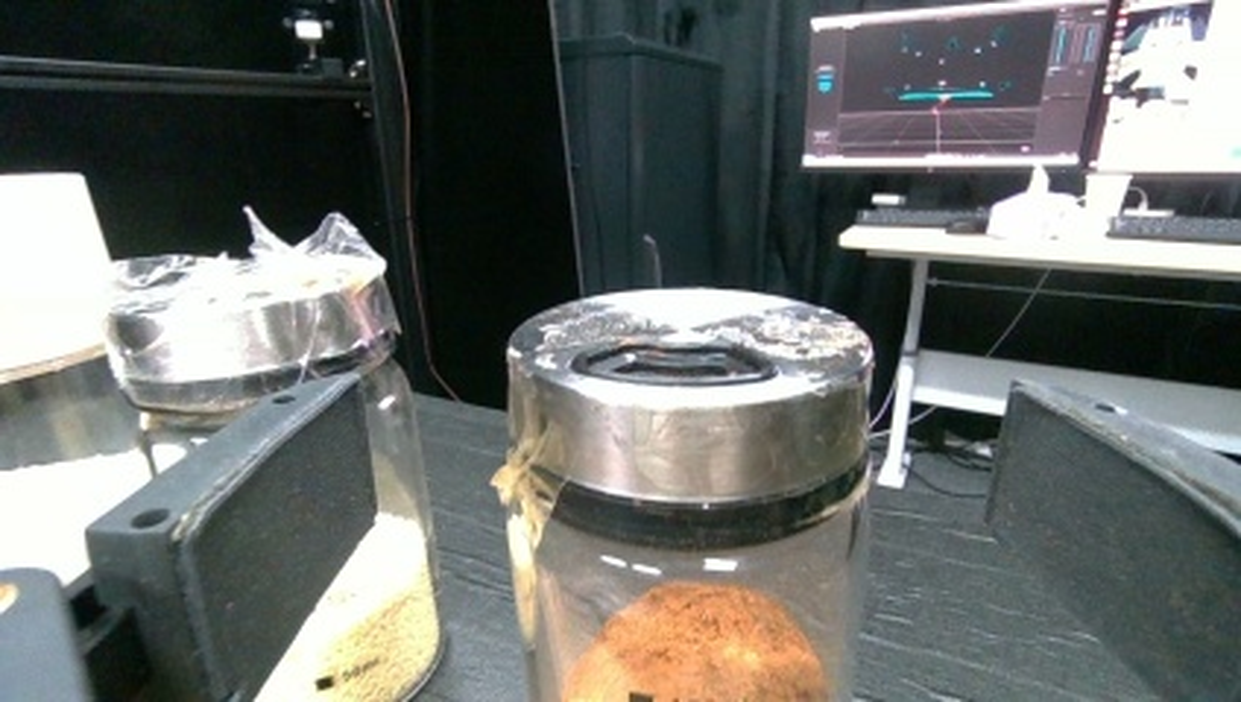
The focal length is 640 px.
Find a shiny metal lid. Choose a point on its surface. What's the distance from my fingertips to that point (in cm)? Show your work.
Where the fingertips would meet: at (669, 388), depth ≈ 11.2 cm
Shiny metal lid: at (686, 390), depth ≈ 7.7 cm
Forward = object depth − fingertip depth = 7.7 − 11.2 = -3.5 cm
Right of the fingertips ≈ -0.1 cm
Down from the fingertips ≈ -0.2 cm
Total distance = √(forward² + right² + down²) = √((-3.5)² + (-0.1)² + (-0.2)²) = 3.5 cm
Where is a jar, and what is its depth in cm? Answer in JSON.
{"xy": [683, 481], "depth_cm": 7.6}
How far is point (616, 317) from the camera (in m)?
0.105
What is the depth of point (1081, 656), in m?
0.168
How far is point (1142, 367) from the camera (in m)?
1.513
